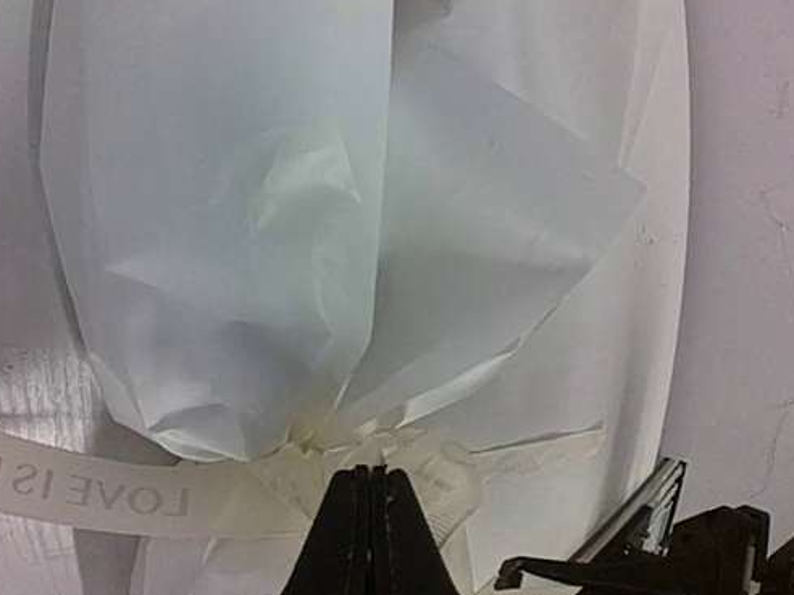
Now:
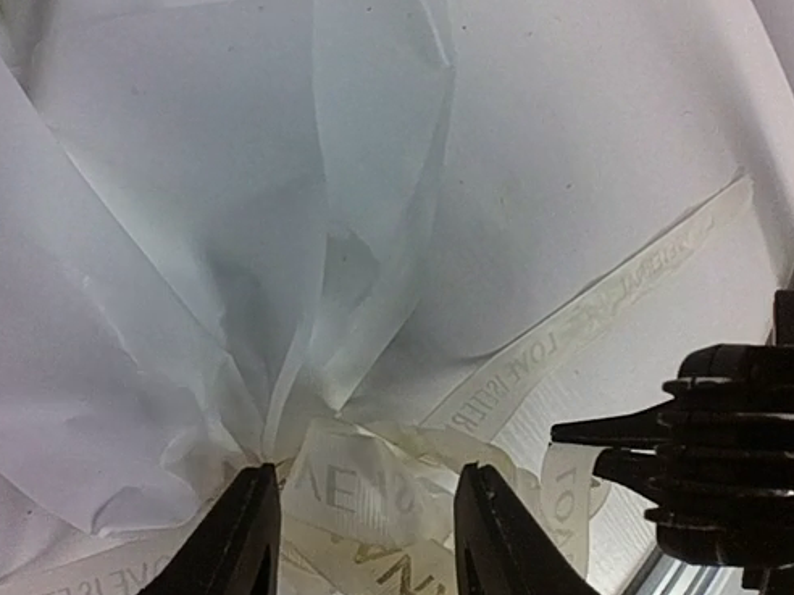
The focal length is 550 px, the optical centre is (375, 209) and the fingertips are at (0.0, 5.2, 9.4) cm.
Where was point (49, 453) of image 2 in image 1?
[180, 339]
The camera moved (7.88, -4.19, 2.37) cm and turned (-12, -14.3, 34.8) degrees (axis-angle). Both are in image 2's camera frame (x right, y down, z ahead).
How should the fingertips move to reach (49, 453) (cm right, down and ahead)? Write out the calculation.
Match in image 1: (180, 339)
Lens distortion: too large to triangulate
Depth ~ 10.5 cm
Right of the camera ~ -7.7 cm
Down from the camera ~ 5.8 cm
Offset = (right, down, depth) - fingertips = (-7.7, 5.8, 10.5) - (0.0, 5.2, 9.4) = (-7.7, 0.6, 1.1) cm
Between the fingers? no
